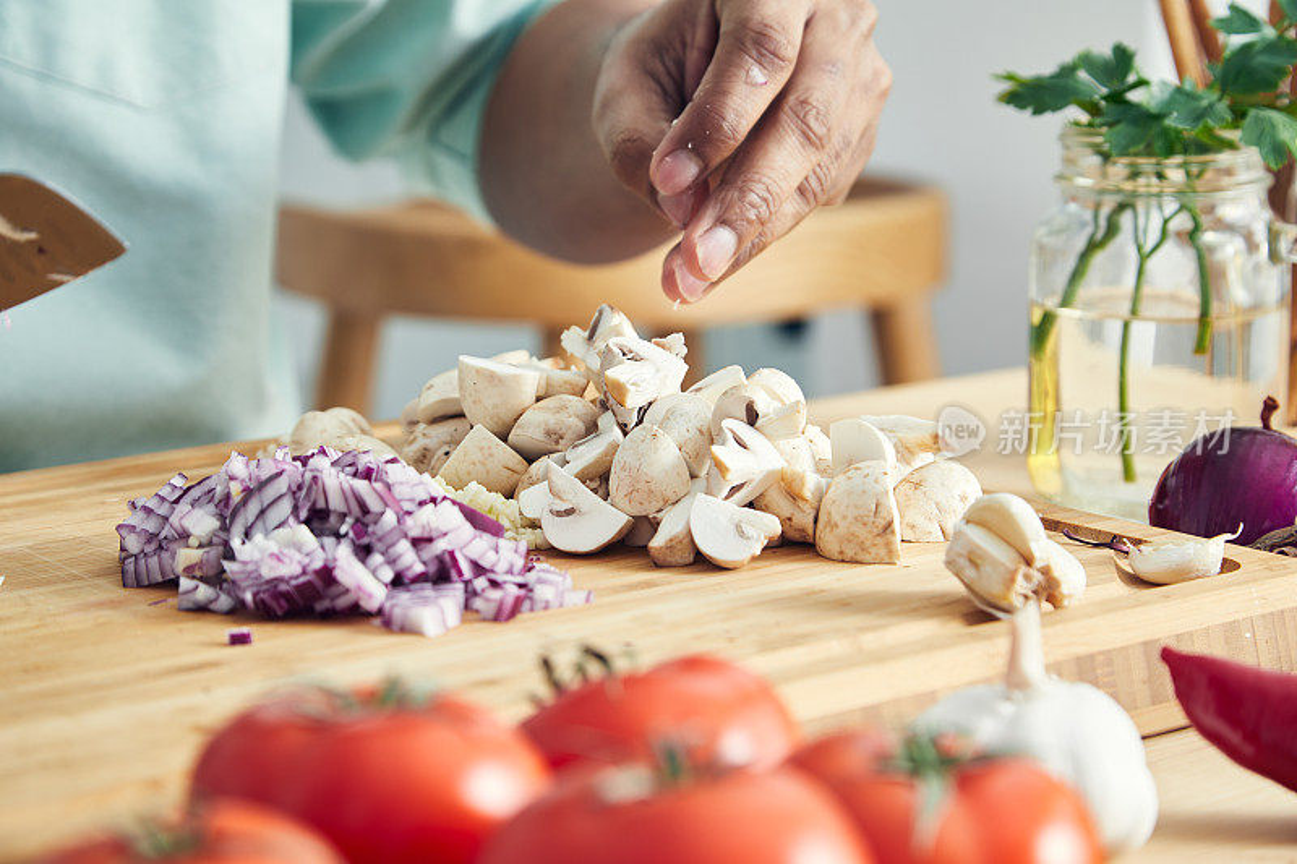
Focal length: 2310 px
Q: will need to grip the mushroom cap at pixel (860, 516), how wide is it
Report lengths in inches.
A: ~1.1 in
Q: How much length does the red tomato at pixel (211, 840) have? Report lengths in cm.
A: ~6.0 cm
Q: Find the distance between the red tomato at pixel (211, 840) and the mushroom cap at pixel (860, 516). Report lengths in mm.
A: ~368 mm
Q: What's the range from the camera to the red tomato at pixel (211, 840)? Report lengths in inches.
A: ~18.8 in
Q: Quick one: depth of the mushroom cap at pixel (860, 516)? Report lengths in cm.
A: ~80.2 cm
